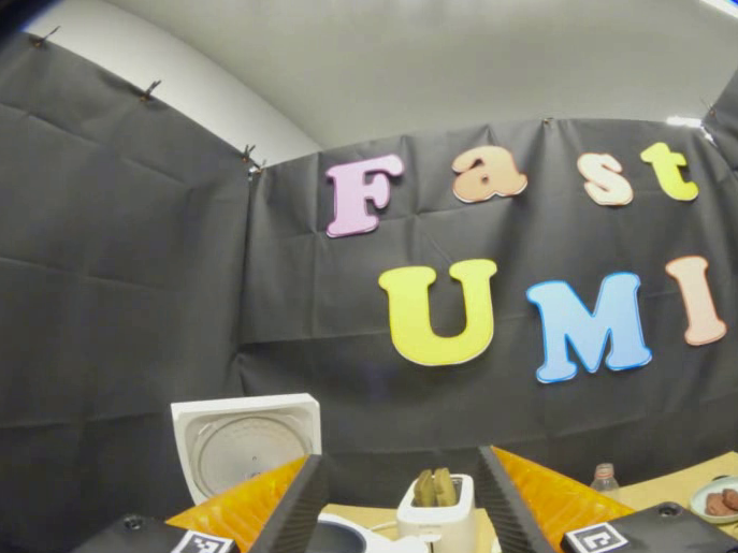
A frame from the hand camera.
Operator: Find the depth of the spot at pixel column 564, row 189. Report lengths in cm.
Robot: 93.8
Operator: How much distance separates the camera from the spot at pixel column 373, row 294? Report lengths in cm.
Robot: 104.8
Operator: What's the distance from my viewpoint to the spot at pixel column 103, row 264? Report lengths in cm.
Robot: 76.5
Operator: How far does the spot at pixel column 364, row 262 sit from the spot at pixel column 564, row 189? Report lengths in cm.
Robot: 70.8
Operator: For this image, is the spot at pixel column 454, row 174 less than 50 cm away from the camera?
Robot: No
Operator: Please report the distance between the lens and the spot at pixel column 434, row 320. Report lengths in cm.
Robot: 96.0
